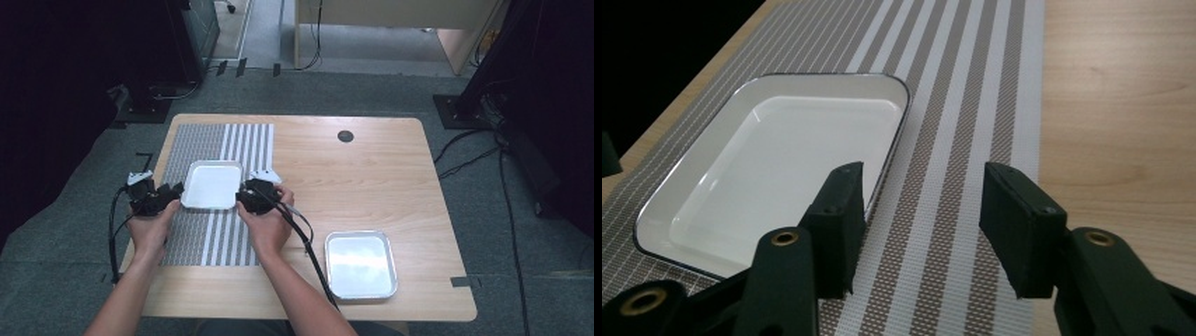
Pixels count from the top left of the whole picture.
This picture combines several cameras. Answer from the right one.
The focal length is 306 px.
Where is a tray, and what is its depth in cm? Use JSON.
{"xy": [784, 153], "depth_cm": 21.6}
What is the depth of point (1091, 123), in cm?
16.9
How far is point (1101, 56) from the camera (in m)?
0.196
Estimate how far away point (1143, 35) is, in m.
0.197
